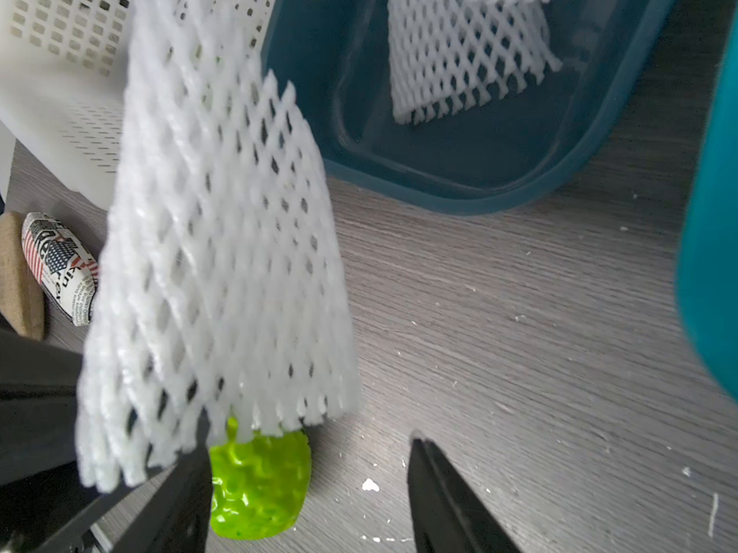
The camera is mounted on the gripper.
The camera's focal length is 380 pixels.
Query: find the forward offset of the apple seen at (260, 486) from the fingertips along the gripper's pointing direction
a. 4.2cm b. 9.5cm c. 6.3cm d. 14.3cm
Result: c
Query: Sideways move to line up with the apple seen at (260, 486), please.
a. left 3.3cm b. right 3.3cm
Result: a
